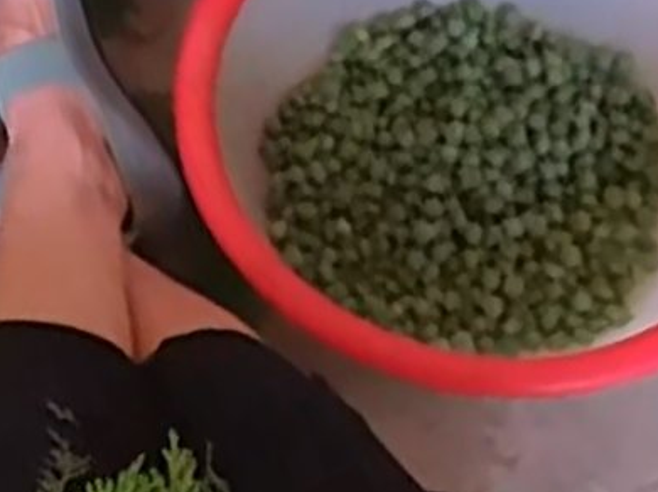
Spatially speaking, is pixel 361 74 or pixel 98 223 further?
pixel 361 74

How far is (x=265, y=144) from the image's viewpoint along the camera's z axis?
848mm

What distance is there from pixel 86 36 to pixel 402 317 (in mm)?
253

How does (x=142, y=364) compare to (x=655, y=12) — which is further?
(x=655, y=12)

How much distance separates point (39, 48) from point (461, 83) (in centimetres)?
29.5

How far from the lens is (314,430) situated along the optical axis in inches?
24.00

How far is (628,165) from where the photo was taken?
2.771ft

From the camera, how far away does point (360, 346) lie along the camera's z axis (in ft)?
2.318

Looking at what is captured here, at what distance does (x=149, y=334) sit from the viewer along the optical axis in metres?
0.647

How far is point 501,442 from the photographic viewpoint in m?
0.795

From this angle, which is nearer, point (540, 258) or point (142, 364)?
point (142, 364)

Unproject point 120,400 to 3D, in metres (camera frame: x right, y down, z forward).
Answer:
(-0.097, 0.072, 0.605)

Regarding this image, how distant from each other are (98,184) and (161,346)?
108mm

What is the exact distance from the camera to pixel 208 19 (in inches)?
30.29

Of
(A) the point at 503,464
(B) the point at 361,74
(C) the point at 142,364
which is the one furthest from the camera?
(B) the point at 361,74

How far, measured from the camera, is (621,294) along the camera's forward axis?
2.674ft

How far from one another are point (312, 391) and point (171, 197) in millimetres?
179

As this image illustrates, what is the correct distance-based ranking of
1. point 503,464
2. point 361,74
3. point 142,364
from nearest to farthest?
point 142,364 < point 503,464 < point 361,74

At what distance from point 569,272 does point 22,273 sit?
0.350 meters

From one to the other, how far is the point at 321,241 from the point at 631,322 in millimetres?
193

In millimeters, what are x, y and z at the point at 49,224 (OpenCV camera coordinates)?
(-142, -11, 658)

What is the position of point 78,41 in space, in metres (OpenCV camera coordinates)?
(-0.140, -0.115, 0.725)

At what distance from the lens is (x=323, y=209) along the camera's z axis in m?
0.827
